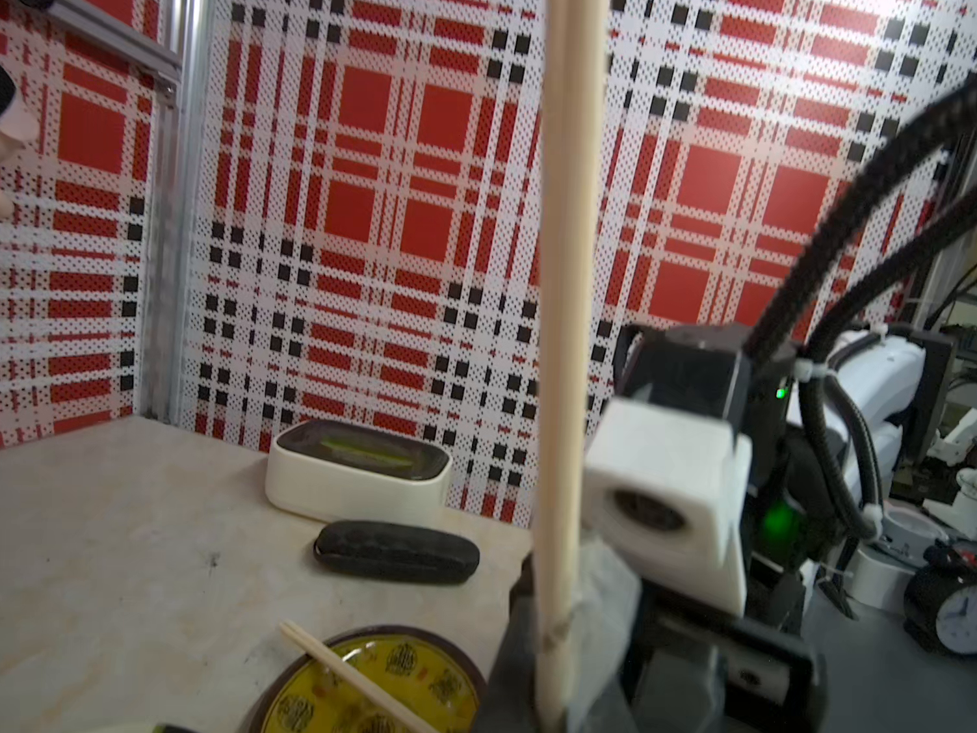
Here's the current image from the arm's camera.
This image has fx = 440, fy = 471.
**Distance from the jaw tips to the yellow plate seen at (321, 724) along the approach axis? [m] Roughly is fine.**
0.10 m

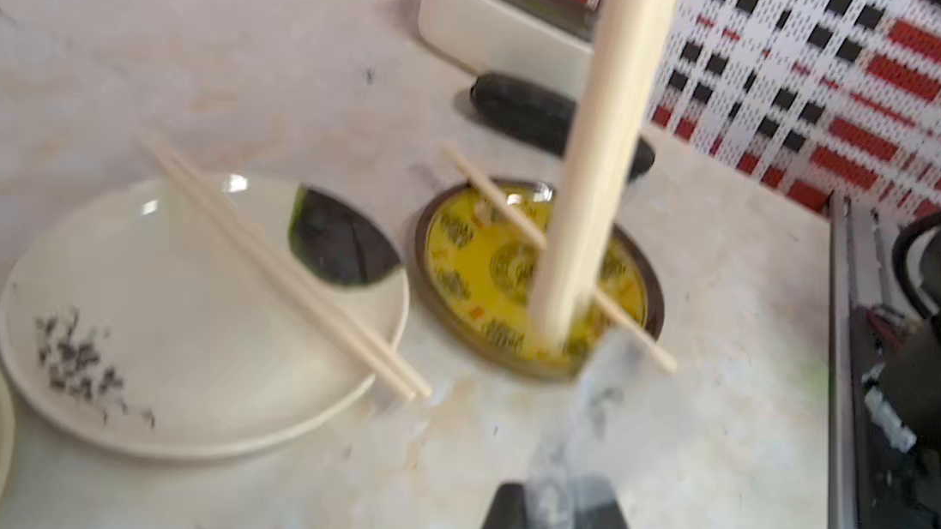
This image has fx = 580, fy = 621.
**Distance from the jaw tips to the white plate seen at (115, 296) along the approach axis? [m] Roughly is fine.**
0.13 m

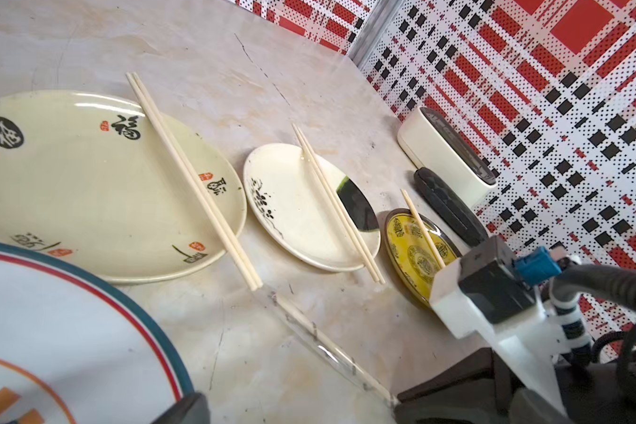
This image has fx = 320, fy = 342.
**Distance from the jaw tips to the yellow dish seen at (416, 252) along the approach axis? [m] Roughly is fine.**
0.28 m

